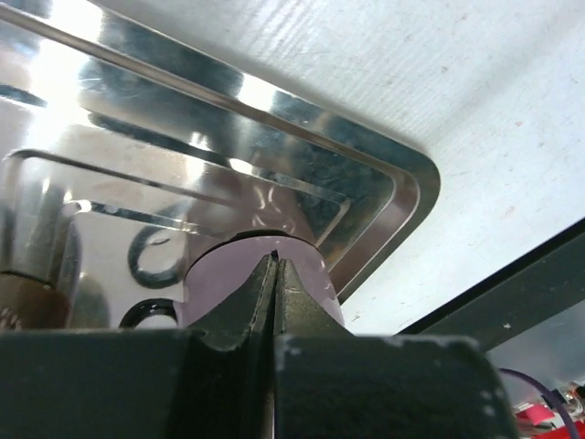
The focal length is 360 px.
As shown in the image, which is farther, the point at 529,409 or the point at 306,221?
the point at 529,409

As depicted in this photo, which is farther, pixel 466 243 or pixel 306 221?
pixel 466 243

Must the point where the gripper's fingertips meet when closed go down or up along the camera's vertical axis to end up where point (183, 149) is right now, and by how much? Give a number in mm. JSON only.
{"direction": "up", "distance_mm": 49}

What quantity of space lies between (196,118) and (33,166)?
0.228 ft

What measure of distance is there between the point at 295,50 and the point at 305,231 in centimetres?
10.0

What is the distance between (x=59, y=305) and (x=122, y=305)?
33mm

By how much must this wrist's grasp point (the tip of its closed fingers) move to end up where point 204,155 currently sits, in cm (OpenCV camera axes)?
(-3.3, -4.7, 0.8)

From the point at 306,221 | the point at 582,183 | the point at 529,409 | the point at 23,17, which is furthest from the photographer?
the point at 529,409

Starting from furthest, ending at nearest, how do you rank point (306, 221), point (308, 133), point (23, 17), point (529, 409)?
point (529, 409) > point (306, 221) > point (308, 133) > point (23, 17)

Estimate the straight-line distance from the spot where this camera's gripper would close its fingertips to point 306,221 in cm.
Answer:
5.6

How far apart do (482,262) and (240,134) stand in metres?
0.219

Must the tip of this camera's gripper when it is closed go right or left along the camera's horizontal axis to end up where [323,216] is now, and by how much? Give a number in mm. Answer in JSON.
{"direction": "right", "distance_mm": 23}

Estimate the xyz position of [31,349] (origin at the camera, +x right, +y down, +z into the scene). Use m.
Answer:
(-0.024, 0.012, 0.033)

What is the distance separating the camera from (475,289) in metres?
0.311

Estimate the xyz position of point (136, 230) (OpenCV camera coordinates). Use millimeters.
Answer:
(-77, 4, 178)

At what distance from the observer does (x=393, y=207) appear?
20.3cm

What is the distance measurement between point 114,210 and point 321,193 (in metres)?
0.101

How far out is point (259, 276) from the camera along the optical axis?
118 mm

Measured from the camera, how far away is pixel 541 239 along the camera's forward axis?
0.271 meters

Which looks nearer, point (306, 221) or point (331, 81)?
point (331, 81)

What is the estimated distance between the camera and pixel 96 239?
17.7 cm

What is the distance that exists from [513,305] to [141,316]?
333 millimetres

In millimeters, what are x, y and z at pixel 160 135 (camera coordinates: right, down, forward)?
(-53, -36, 147)

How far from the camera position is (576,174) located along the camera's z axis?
0.737 feet

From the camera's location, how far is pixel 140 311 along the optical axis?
206mm

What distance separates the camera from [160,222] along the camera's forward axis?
17.9cm

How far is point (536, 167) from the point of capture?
212mm
